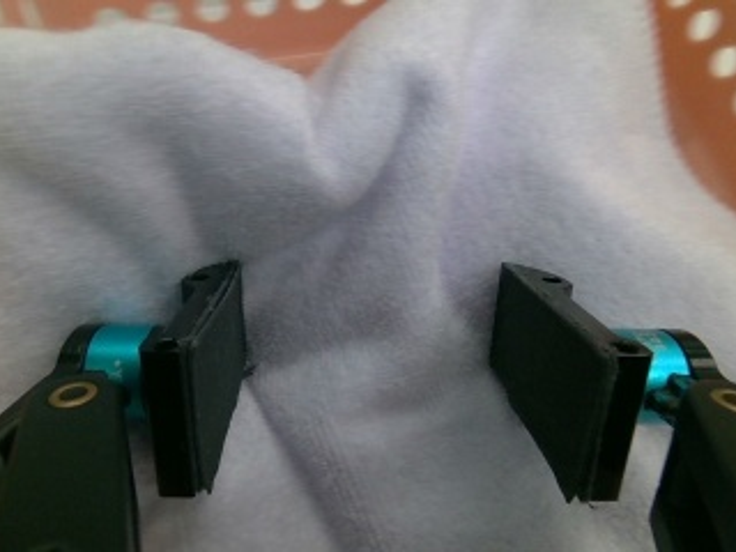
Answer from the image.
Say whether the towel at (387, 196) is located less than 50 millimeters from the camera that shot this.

no

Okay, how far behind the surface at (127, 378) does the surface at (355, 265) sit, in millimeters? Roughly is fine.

32 millimeters

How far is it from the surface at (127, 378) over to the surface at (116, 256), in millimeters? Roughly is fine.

25 millimeters

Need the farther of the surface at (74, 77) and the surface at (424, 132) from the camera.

the surface at (424, 132)

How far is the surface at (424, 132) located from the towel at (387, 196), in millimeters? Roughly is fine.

15 millimeters

